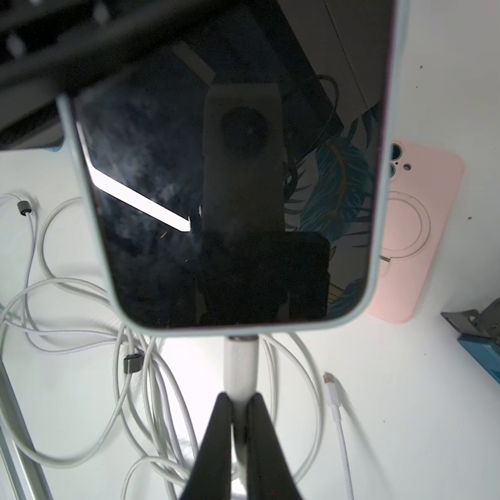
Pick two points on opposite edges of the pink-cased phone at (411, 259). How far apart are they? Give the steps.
Actual size ≈ 15.2 cm
Edges: (402, 322), (429, 147)
Size in the image = √((429 - 402)² + (322 - 147)²) = 177 px
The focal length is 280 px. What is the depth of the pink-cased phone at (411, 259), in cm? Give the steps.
Depth = focal length · actual size / size in the image = 280 · 15.2 / 177 = 24.0 cm
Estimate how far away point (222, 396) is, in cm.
9.0
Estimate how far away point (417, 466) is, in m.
0.22
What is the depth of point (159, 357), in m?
0.28
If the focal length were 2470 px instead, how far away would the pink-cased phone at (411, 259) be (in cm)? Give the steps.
Depth = focal length · actual size / size in the image = 2470 · 15.2 / 177 = 212.1 cm
